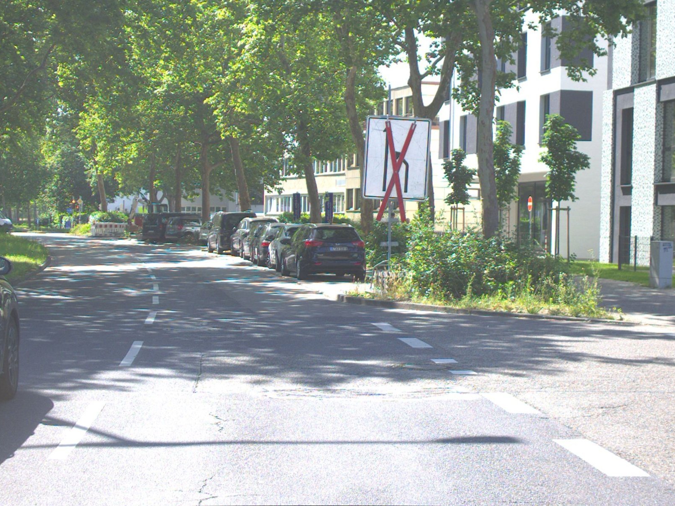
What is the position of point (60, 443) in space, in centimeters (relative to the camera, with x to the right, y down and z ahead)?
(-191, 130, 994)

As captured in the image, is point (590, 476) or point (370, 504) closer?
point (370, 504)

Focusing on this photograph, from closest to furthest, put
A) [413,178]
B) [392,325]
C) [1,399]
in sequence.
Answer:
[1,399], [392,325], [413,178]

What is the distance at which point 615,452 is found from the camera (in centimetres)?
984

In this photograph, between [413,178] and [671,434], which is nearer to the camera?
[671,434]

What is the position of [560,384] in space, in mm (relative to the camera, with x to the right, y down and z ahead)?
(2155, 1262, 13992)

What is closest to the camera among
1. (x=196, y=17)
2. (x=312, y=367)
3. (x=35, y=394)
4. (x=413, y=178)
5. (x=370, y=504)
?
(x=370, y=504)

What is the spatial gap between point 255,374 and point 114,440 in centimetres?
455

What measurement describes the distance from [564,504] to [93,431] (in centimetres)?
401

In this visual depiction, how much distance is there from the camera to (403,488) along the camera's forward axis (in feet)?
27.5

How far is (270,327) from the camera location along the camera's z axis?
20.9 meters

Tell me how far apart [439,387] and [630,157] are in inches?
1609

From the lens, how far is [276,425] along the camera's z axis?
1106 centimetres

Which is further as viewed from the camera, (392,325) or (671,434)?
(392,325)

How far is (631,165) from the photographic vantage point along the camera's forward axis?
174 feet

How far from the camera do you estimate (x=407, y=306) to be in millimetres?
25433

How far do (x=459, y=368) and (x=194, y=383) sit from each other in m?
3.07

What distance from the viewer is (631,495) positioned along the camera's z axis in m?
8.26

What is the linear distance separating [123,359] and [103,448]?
239 inches

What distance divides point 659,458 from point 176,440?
334cm

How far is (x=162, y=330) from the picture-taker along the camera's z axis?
19.8 metres

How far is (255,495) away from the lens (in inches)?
321

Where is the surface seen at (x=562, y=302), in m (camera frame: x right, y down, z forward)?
(3.68, 0.80, 23.70)
